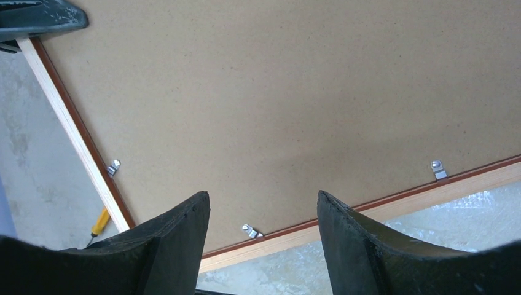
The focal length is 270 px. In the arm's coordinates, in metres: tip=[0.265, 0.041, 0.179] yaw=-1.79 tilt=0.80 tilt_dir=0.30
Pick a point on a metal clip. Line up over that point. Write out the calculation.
Metal clip: at (254, 233)
Spot straight below the gripper: (316, 165)
Error right in the picture: about -0.054 m
Error up in the picture: about -0.069 m
Picture right, in the arm's axes = (cos(yaw), sin(yaw)) = (cos(-1.79), sin(-1.79)) = (-0.217, -0.976)
Picture up, in the arm's axes = (-sin(yaw), cos(yaw)) = (0.976, -0.217)
Move = error right * picture right + error up * picture up = -0.054 * (-0.217, -0.976) + (-0.069) * (0.976, -0.217) = (-0.056, 0.068) m
Goal = tip + move = (0.265, 0.041) + (-0.056, 0.068) = (0.209, 0.109) m
Length of the move = sqrt((-0.056)^2 + 0.068^2) = 0.088 m
Lined up already (within 0.02 m)? 0.088 >= 0.02, so no
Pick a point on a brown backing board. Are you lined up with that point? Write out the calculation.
Brown backing board: at (263, 102)
Spot straight below the gripper: (316, 165)
Error right in the picture: about -0.048 m
Error up in the picture: about 0.056 m
Picture right, in the arm's axes = (cos(yaw), sin(yaw)) = (cos(-1.79), sin(-1.79)) = (-0.217, -0.976)
Picture up, in the arm's axes = (-sin(yaw), cos(yaw)) = (0.976, -0.217)
Move = error right * picture right + error up * picture up = -0.048 * (-0.217, -0.976) + 0.056 * (0.976, -0.217) = (0.065, 0.035) m
Goal = tip + move = (0.265, 0.041) + (0.065, 0.035) = (0.330, 0.076) m
Length of the move = sqrt(0.065^2 + 0.035^2) = 0.074 m
Lined up (within 0.02 m)? 0.074 >= 0.02, so no
